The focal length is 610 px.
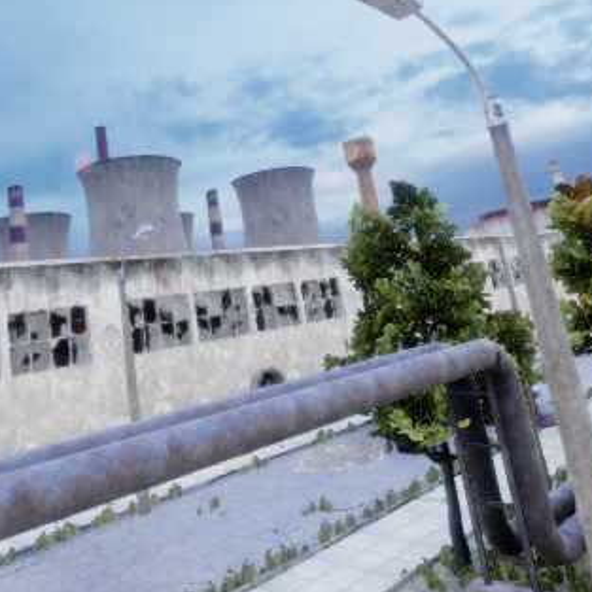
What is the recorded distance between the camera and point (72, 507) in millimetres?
6656

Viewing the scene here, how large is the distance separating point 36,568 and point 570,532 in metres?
15.0

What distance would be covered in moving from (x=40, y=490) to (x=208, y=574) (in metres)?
12.7

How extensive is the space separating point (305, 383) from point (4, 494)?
5.64 metres

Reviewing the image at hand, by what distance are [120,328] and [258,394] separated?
65.9ft

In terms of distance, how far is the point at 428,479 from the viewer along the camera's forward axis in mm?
23394

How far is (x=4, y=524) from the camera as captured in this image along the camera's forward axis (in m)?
6.11

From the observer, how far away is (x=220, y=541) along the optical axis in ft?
66.3

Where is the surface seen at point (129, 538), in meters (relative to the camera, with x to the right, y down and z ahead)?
(-5.67, 7.75, 21.49)

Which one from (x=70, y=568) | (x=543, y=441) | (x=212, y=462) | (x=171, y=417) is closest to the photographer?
(x=212, y=462)

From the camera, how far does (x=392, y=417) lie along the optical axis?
1475cm

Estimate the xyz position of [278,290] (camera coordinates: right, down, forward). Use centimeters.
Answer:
(-208, -92, 6240)

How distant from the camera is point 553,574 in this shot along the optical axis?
50.6ft

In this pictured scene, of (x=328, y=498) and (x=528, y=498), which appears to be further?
(x=328, y=498)

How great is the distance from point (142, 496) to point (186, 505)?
167cm

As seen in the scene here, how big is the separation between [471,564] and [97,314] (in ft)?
61.2

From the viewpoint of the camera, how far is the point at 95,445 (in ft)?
26.2

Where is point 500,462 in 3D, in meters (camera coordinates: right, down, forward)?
(7.18, 5.71, 24.78)

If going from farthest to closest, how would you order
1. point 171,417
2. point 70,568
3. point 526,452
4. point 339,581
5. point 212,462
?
point 70,568, point 339,581, point 526,452, point 171,417, point 212,462

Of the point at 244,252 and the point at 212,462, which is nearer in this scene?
the point at 212,462

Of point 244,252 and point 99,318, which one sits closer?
point 99,318

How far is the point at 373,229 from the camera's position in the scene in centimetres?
1641

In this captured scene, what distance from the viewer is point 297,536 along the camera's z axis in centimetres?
1992
